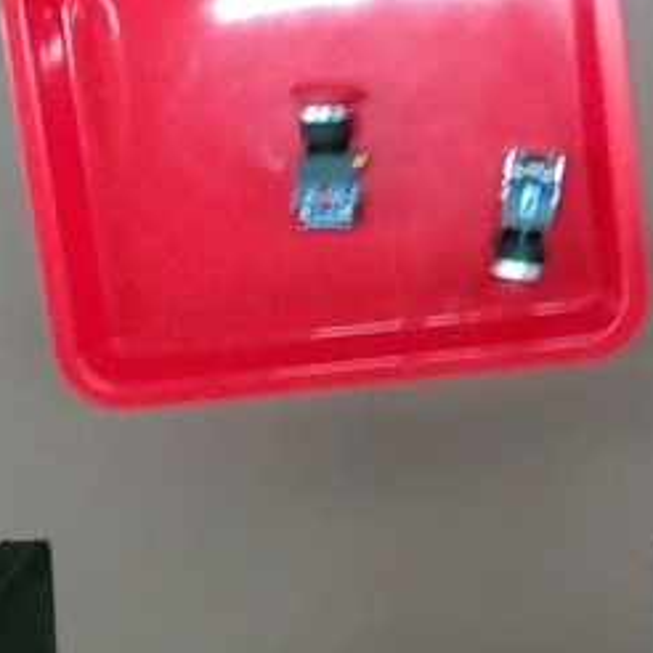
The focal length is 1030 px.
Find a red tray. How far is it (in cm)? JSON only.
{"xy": [455, 6], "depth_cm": 57.5}
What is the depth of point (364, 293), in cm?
59.2
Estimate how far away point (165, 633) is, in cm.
61.5
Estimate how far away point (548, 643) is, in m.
0.606
